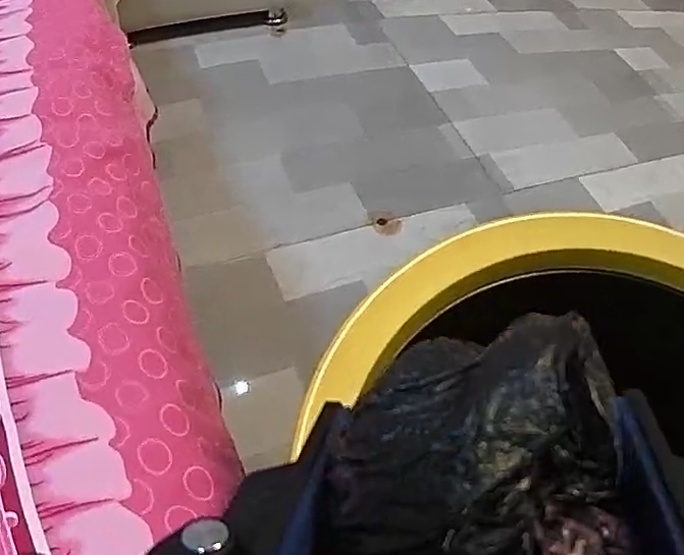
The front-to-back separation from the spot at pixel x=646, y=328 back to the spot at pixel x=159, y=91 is 872 millimetres.
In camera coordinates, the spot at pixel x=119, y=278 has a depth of 298 millimetres.
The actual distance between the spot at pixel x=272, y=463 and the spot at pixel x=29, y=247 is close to 525 millimetres.
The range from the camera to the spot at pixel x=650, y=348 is 297 millimetres.
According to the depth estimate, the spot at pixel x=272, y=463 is 751 millimetres from the camera.
